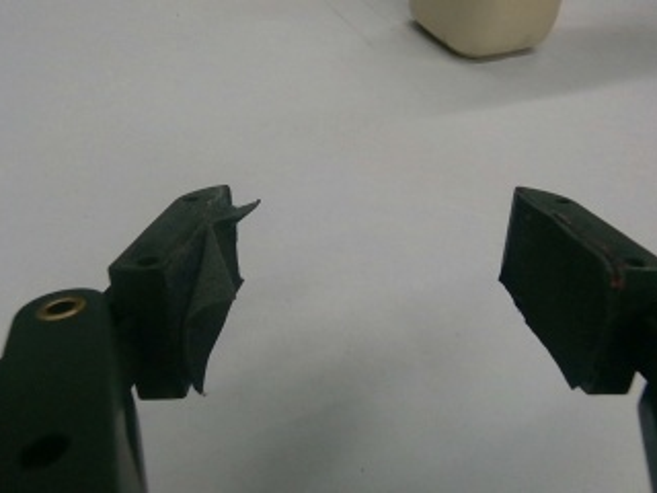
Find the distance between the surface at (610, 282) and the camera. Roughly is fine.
3 in

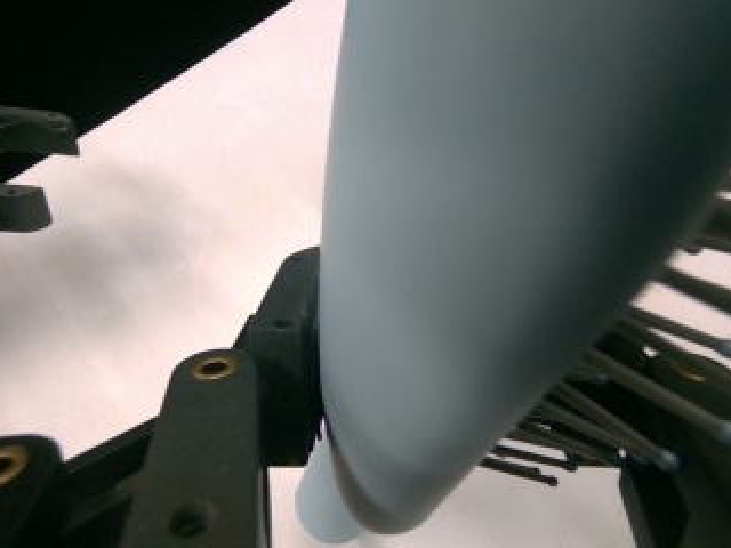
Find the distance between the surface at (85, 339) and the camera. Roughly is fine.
12 in

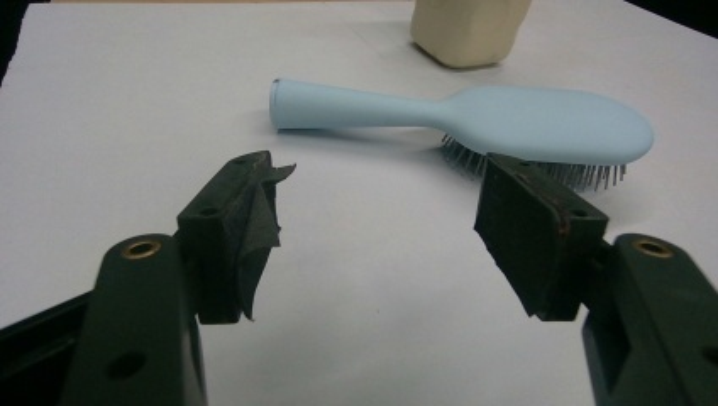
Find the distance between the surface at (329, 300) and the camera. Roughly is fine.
6 in

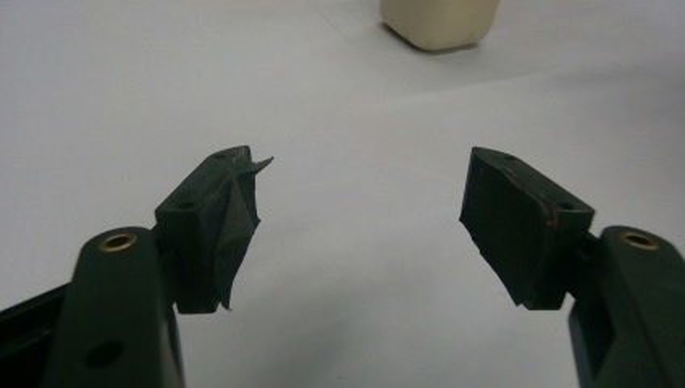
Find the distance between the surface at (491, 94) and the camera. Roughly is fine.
10 in

